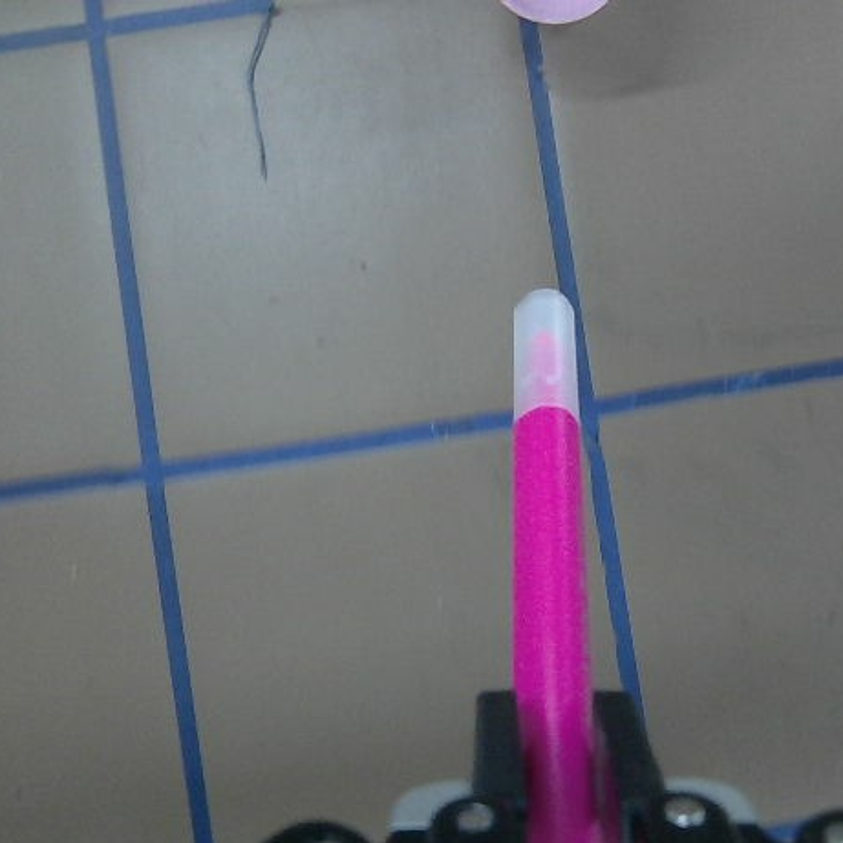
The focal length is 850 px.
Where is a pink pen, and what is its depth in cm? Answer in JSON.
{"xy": [551, 644], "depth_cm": 15.7}
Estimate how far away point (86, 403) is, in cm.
46.8
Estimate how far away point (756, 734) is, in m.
0.462
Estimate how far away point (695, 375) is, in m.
0.469
